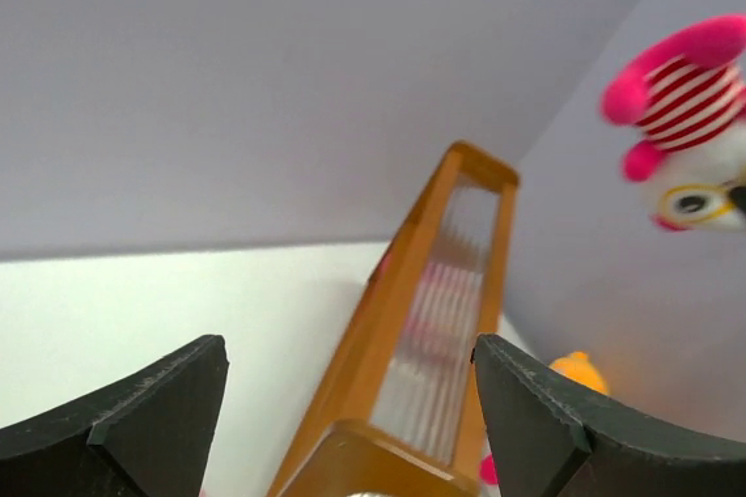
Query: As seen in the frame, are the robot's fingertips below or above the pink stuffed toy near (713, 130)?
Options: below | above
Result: below
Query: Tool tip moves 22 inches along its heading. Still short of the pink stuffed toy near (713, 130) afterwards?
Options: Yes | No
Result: No
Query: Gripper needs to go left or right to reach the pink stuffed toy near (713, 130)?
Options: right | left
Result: right
